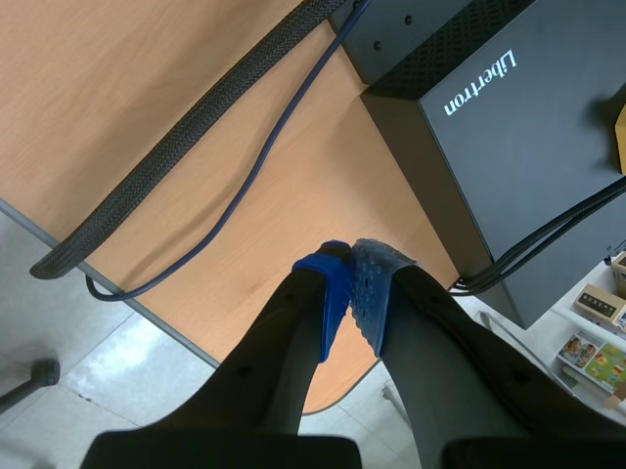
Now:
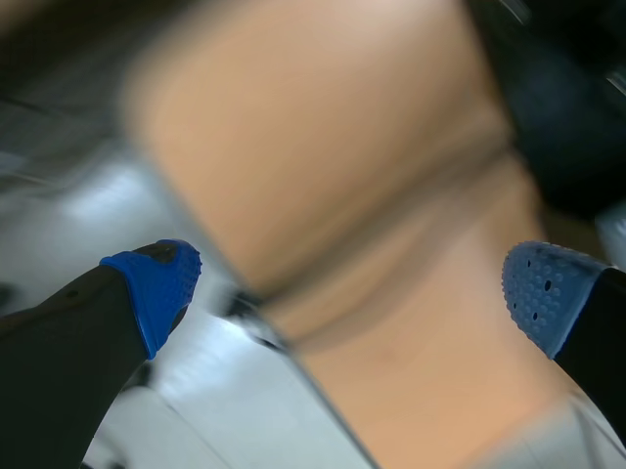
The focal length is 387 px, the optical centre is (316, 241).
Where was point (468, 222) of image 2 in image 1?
[272, 105]
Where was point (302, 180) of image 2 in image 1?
[46, 75]
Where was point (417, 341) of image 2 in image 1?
[252, 249]
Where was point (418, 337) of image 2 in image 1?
[252, 245]
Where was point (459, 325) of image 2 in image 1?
[294, 223]
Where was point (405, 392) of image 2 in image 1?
[256, 306]
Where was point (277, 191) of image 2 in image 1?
[14, 95]
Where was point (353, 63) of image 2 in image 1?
out of view
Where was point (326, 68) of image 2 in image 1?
out of view
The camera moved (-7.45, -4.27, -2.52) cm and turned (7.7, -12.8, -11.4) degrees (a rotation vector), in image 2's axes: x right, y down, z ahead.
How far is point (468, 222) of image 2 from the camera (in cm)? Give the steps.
Match in image 1: (272, 105)
Lens distortion: small
Without the rotation = (272, 105) rotated by (-7.7, 12.8, 11.4) degrees = (380, 163)
Disparity in x = 380 − 468 = -88 px
Pixels from centre = 380 − 316 = 64 px
Depth = (focal length × move right − pixels from centre × move ahead) ÷ disparity = (387 × (-7.45) − 64 × (-2.52)) ÷ (-88) = (-2883.15 − (-161.28)) ÷ (-88) = -2721.87 ÷ (-88) = 30.9 cm
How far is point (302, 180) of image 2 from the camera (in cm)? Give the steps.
Match in image 1: (46, 75)
Lens distortion: small
Without the rotation = (46, 75) rotated by (-7.7, 12.8, 11.4) degrees = (194, 113)
Disparity in x = 194 − 302 = -108 px
Pixels from centre = 194 − 316 = -122 px
Depth = (focal length × move right − pixels from centre × move ahead) ÷ disparity = (387 × (-7.45) − (-122) × (-2.52)) ÷ (-108) = (-2883.15 − 307.44) ÷ (-108) = -3190.59 ÷ (-108) = 29.5 cm
